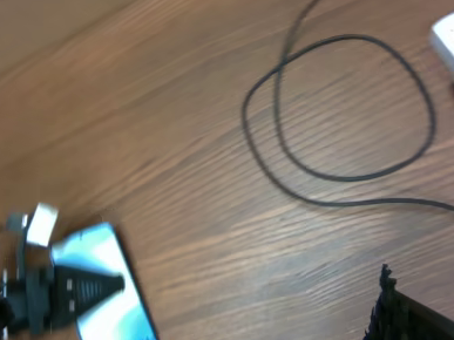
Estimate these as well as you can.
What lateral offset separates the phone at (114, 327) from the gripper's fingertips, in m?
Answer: left by 0.088 m
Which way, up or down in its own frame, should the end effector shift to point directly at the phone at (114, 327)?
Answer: down
